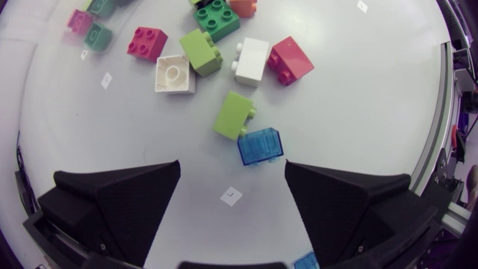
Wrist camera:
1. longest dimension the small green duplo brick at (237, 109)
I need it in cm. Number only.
3.1
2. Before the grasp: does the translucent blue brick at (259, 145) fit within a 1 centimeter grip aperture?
no
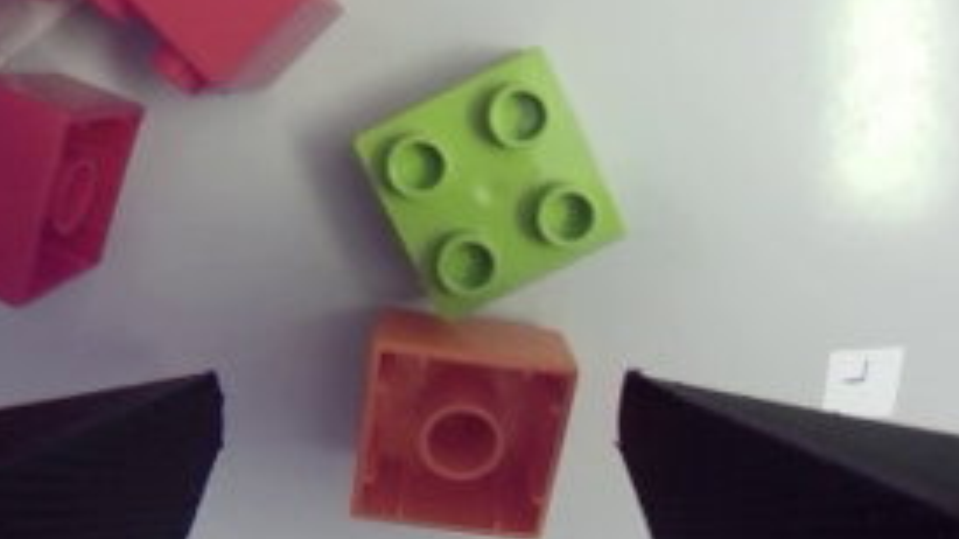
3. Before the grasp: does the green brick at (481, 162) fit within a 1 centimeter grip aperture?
no
